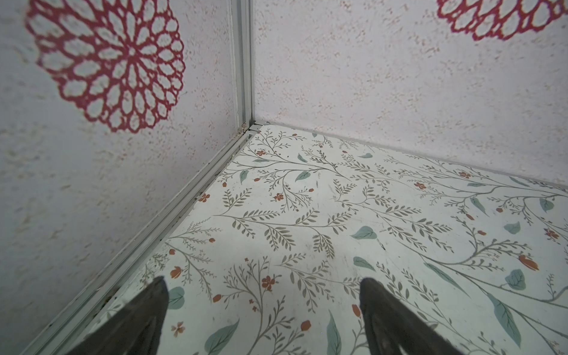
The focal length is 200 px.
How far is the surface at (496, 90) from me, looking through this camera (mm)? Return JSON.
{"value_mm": 351}
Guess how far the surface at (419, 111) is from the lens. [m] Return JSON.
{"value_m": 0.398}
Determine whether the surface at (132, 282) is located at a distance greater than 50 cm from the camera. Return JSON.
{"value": false}
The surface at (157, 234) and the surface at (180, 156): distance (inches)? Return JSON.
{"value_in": 5.2}
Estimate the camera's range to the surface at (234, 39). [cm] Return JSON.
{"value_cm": 38.9}
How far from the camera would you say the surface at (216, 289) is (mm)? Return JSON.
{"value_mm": 196}
